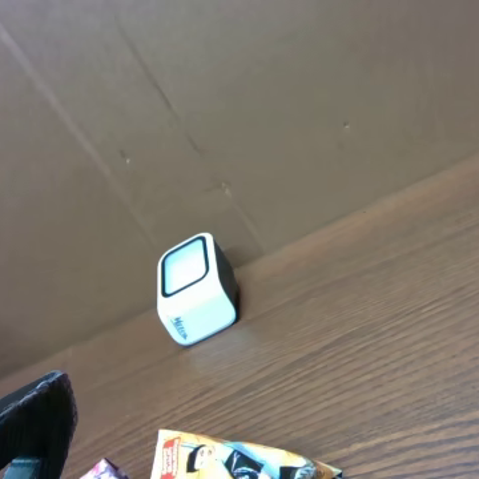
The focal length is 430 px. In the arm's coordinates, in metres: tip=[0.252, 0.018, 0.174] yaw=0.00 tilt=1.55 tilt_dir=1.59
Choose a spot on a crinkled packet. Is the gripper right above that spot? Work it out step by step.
Crinkled packet: at (194, 457)
Going straight down, the gripper lands: below the picture
Error right in the picture ≈ -0.139 m
Error up in the picture ≈ 0.119 m
Picture right, in the arm's axes = (cos(yaw), sin(yaw)) = (cos(0.00), sin(0.00)) = (1.000, 0.000)
Picture up, in the arm's axes = (-sin(yaw), cos(yaw)) = (0.000, 1.000)
Move = error right · picture right + error up · picture up = -0.139 · (1.000, 0.000) + 0.119 · (0.000, 1.000) = (-0.139, 0.119) m
Target = tip + move = (0.252, 0.018) + (-0.139, 0.119) = (0.113, 0.137) m
Distance to move = √((-0.139)² + 0.119²) = 0.183 m
Lined up (within 0.02 m)? 0.183 ≥ 0.02, so no
